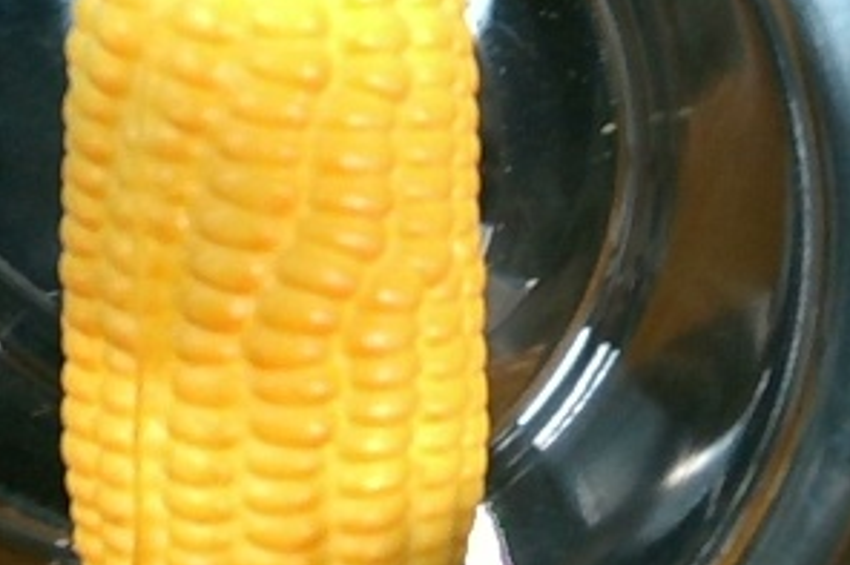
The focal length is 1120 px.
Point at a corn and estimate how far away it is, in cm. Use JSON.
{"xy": [277, 431], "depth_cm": 11.0}
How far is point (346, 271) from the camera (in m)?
0.107
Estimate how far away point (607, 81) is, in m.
0.229
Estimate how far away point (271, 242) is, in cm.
10.6
